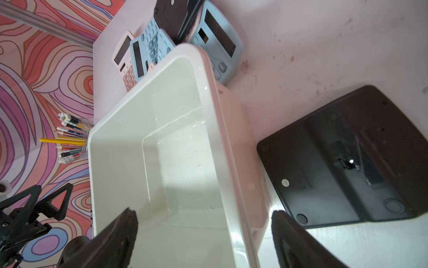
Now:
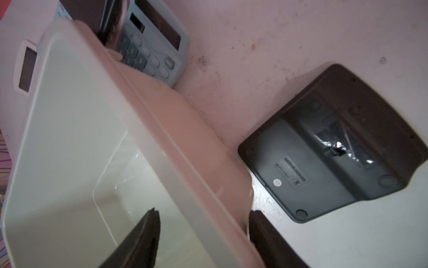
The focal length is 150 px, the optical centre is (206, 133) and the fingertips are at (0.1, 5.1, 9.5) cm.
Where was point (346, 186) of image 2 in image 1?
[352, 202]
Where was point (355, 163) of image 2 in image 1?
[363, 180]
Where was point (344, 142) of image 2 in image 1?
[356, 157]
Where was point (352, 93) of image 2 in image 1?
[377, 113]
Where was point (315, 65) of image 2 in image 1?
[349, 83]
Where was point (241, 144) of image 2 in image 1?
[260, 141]
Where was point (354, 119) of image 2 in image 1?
[370, 138]
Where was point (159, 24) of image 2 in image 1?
[219, 36]
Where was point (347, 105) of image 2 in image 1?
[369, 125]
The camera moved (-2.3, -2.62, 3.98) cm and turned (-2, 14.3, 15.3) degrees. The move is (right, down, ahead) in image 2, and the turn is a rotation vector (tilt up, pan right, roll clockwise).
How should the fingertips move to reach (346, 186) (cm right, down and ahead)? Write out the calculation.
Same point in image 1: (352, 202)
Lens distortion: small
Without the rotation = (352, 202) rotated by (2, -14.3, -15.3) degrees = (301, 155)
Parallax in x = 301 - 346 = -45 px
Pixels from centre = 301 - 206 = 95 px
Depth = (focal length · move right - pixels from centre · move ahead) / parallax = (150 · (-2.3) - 95 · 3.98) / (-45) = (-345 - 378.1) / (-45) = -723.1 / (-45) = 16.1 cm
Right of the camera ≈ 15.1 cm
Down from the camera ≈ 5.3 cm
From the fingertips = (right, down, depth) - fingertips = (15.1, 5.3, 16.1) - (0.1, 5.1, 9.5) = (15.0, 0.2, 6.6) cm
If I closed now, would that point be between the fingertips? no
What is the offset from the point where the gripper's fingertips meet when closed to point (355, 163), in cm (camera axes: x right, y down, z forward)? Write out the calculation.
Same point in image 1: (363, 180)
Lens distortion: small
Without the rotation = (363, 180) rotated by (2, -14.3, -15.3) degrees = (304, 136)
Parallax in x = 304 - 355 = -51 px
Pixels from centre = 304 - 206 = 98 px
Depth = (focal length · move right - pixels from centre · move ahead) / parallax = (150 · (-2.3) - 98 · 3.98) / (-51) = (-345 - 390.04) / (-51) = -735.04 / (-51) = 14.4 cm
Right of the camera ≈ 14.4 cm
Down from the camera ≈ 2.7 cm
From the fingertips = (right, down, depth) - fingertips = (14.4, 2.7, 14.4) - (0.1, 5.1, 9.5) = (14.3, -2.4, 4.9) cm
If I closed now, would that point be between the fingertips? no
